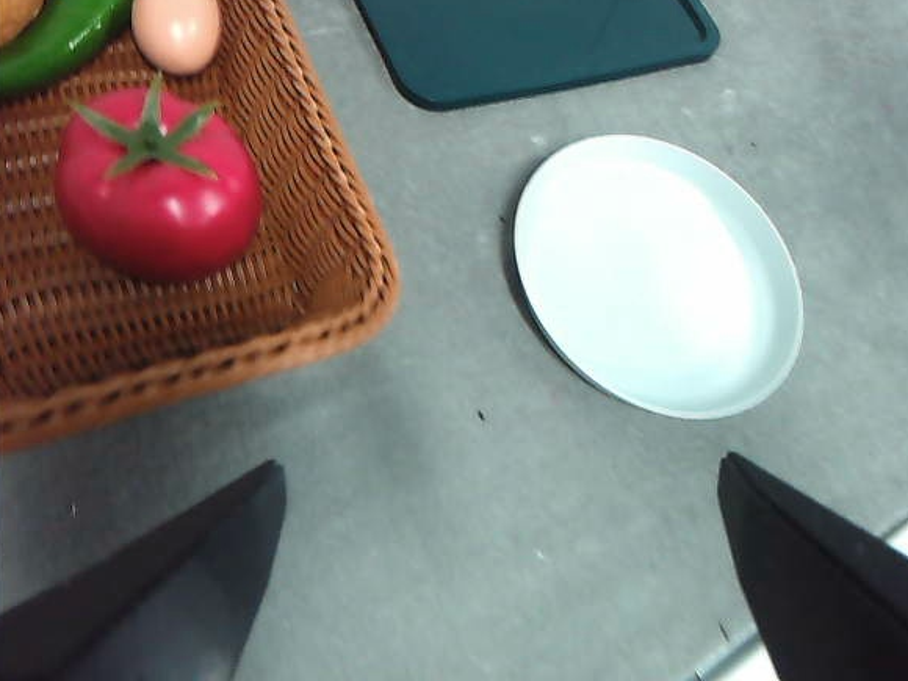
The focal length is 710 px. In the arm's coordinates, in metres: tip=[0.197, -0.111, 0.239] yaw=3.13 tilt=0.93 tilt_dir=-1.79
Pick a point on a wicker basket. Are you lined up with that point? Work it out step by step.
Wicker basket: at (329, 266)
Spot straight below the gripper: (373, 634)
Gap right in the image ≈ -0.041 m
Gap up in the image ≈ 0.152 m
Image right, in the arm's axes = (cos(yaw), sin(yaw)) = (cos(3.13), sin(3.13)) = (-1.000, 0.012)
Image up, in the arm's axes = (-sin(yaw), cos(yaw)) = (-0.012, -1.000)
Move = gap right · image right + gap up · image up = -0.041 · (-1.000, 0.012) + 0.152 · (-0.012, -1.000) = (0.039, -0.152) m
Target = tip + move = (0.197, -0.111) + (0.039, -0.152) = (0.236, -0.263) m
Distance to move = √(0.039² + (-0.152)²) = 0.157 m
Lined up (within 0.02 m)? 0.157 ≥ 0.02, so no
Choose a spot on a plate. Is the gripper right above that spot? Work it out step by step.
Plate: at (656, 274)
Spot straight below the gripper: (373, 634)
Gap right in the image ≈ 0.152 m
Gap up in the image ≈ 0.204 m
Image right, in the arm's axes = (cos(yaw), sin(yaw)) = (cos(3.13), sin(3.13)) = (-1.000, 0.012)
Image up, in the arm's axes = (-sin(yaw), cos(yaw)) = (-0.012, -1.000)
Move = gap right · image right + gap up · image up = 0.152 · (-1.000, 0.012) + 0.204 · (-0.012, -1.000) = (-0.154, -0.202) m
Target = tip + move = (0.197, -0.111) + (-0.154, -0.202) = (0.043, -0.313) m
Distance to move = √((-0.154)² + (-0.202)²) = 0.254 m
Lined up (within 0.02 m)? 0.254 ≥ 0.02, so no
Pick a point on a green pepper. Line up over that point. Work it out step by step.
Green pepper: at (79, 8)
Spot straight below the gripper: (373, 634)
Gap right in the image ≈ -0.178 m
Gap up in the image ≈ 0.271 m
Image right, in the arm's axes = (cos(yaw), sin(yaw)) = (cos(3.13), sin(3.13)) = (-1.000, 0.012)
Image up, in the arm's axes = (-sin(yaw), cos(yaw)) = (-0.012, -1.000)
Move = gap right · image right + gap up · image up = -0.178 · (-1.000, 0.012) + 0.271 · (-0.012, -1.000) = (0.175, -0.273) m
Target = tip + move = (0.197, -0.111) + (0.175, -0.273) = (0.372, -0.384) m
Distance to move = √(0.175² + (-0.273)²) = 0.324 m
Lined up already (within 0.02 m)? 0.324 ≥ 0.02, so no
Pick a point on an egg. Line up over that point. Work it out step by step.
Egg: at (177, 19)
Spot straight below the gripper: (373, 634)
Gap right in the image ≈ -0.130 m
Gap up in the image ≈ 0.269 m
Image right, in the arm's axes = (cos(yaw), sin(yaw)) = (cos(3.13), sin(3.13)) = (-1.000, 0.012)
Image up, in the arm's axes = (-sin(yaw), cos(yaw)) = (-0.012, -1.000)
Move = gap right · image right + gap up · image up = -0.130 · (-1.000, 0.012) + 0.269 · (-0.012, -1.000) = (0.127, -0.271) m
Target = tip + move = (0.197, -0.111) + (0.127, -0.271) = (0.324, -0.382) m
Distance to move = √(0.127² + (-0.271)²) = 0.299 m
Lined up already (within 0.02 m)? 0.299 ≥ 0.02, so no
